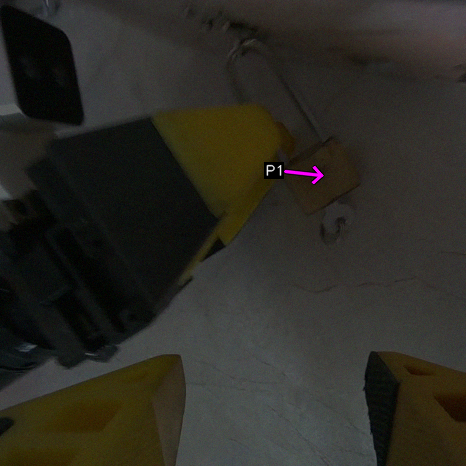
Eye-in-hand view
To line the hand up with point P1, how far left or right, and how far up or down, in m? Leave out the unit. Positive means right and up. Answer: [+0.023, +0.012]
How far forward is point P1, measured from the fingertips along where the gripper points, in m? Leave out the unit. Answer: 0.110
